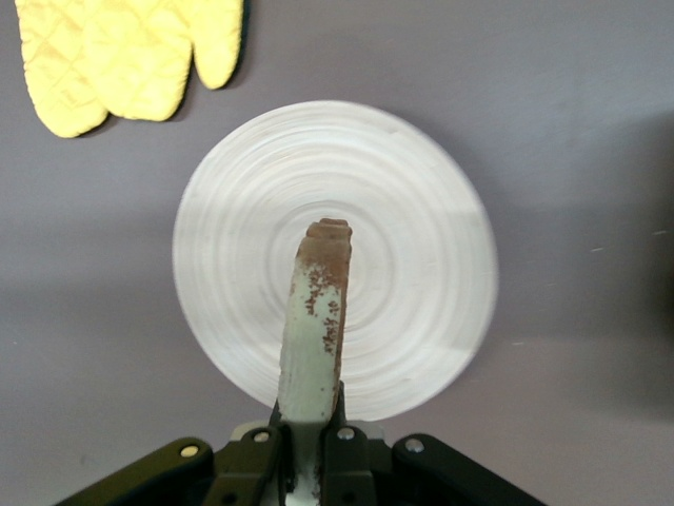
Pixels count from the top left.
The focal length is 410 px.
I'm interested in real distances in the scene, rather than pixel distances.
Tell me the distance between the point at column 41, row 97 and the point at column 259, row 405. The distance is about 41.1 cm.
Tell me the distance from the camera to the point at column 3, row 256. It's 50.8 cm away.
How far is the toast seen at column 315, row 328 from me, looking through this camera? 11.8 cm or so.
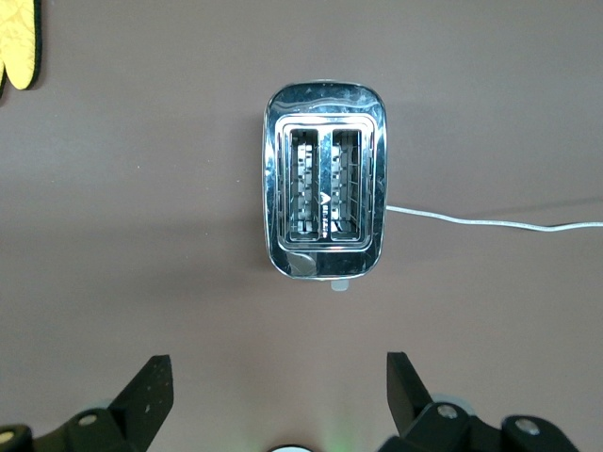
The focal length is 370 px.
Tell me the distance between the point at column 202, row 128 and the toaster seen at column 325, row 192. The distance is about 28.2 cm.
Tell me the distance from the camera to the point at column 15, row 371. It's 68.8 cm away.
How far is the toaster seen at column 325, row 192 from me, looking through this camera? 45.5 cm or so.
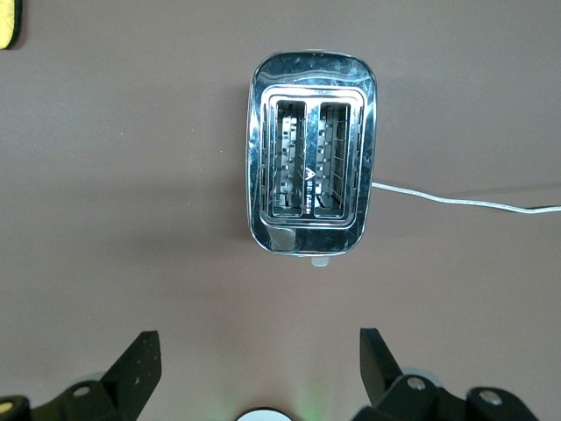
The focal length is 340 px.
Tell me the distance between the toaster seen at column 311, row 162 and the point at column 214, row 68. The distance is about 26.9 cm.
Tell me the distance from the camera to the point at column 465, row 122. It's 57.0 cm away.
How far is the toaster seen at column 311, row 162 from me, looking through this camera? 41.1 cm or so.
